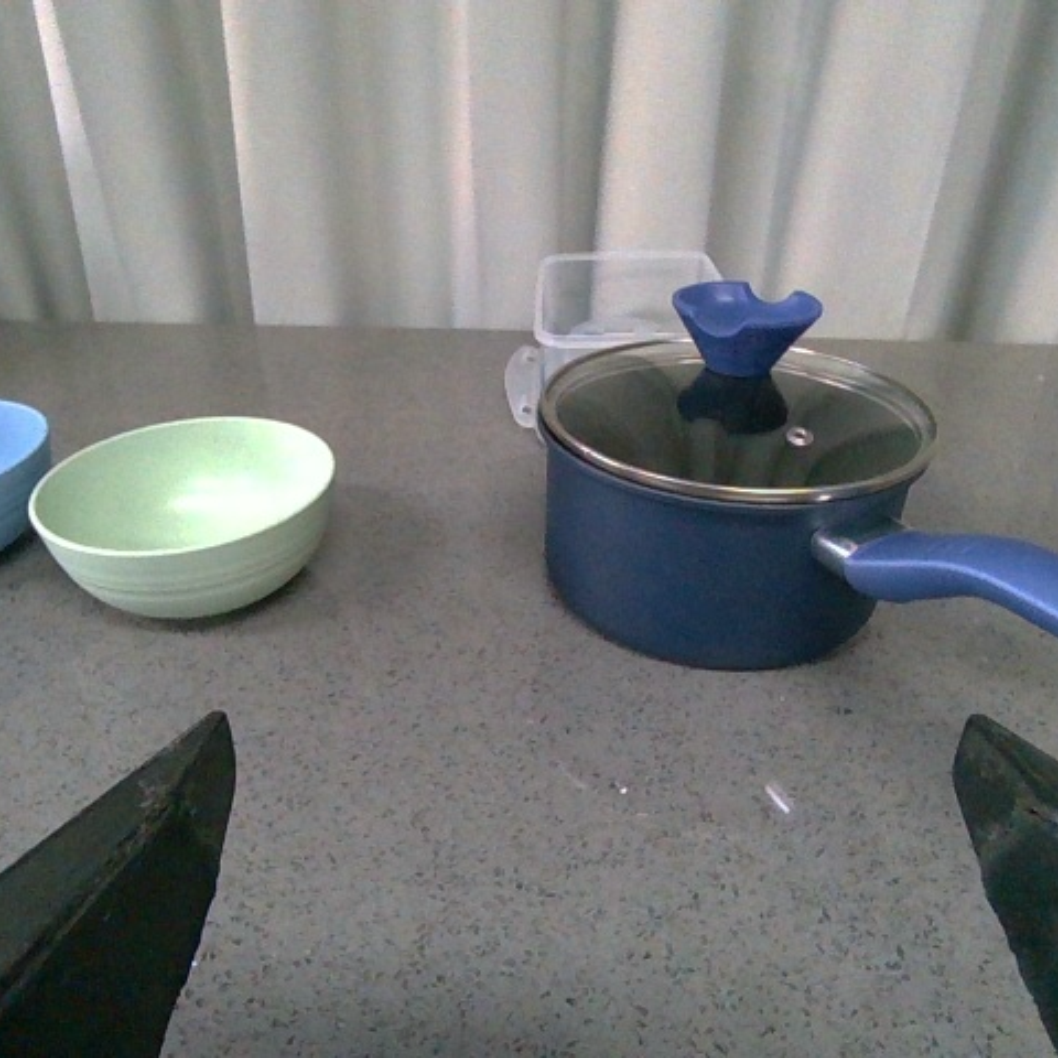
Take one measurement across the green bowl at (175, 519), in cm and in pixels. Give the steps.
Actual size ~ 12.7 cm
Edge pixels: (29, 516), (327, 516)
Size in pixels = 327 - 29 = 298 px
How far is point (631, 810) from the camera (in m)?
0.306
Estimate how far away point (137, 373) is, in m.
0.684
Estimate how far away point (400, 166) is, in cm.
71.7
